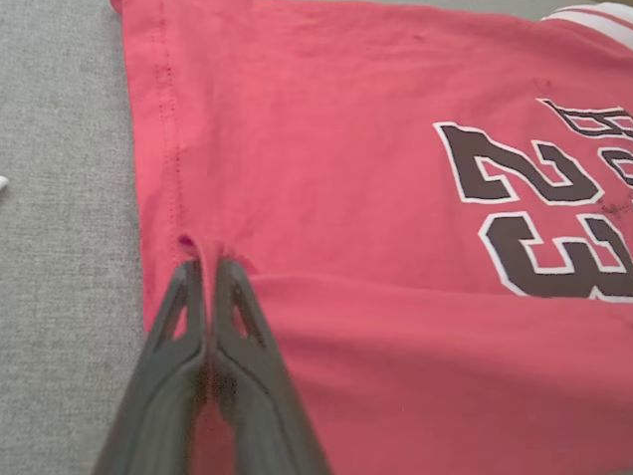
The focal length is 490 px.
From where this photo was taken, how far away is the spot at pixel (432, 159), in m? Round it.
0.23 meters
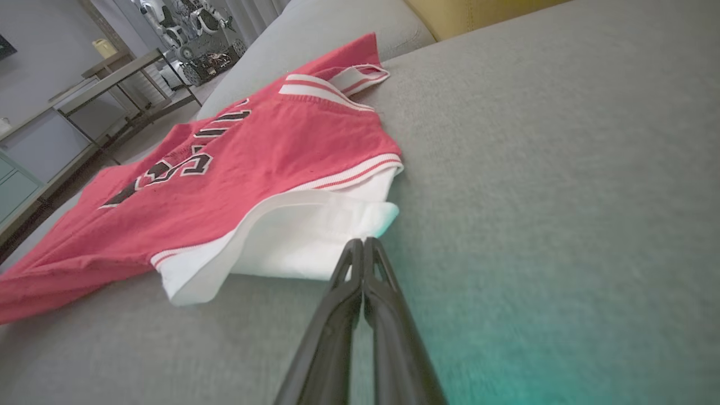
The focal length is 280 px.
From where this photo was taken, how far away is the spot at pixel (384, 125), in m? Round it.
0.21 meters
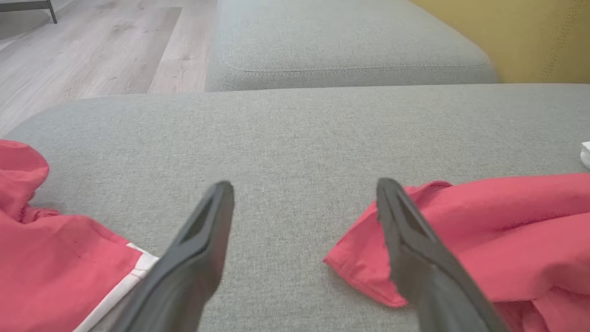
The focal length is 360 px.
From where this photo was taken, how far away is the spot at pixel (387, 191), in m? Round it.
0.10 meters
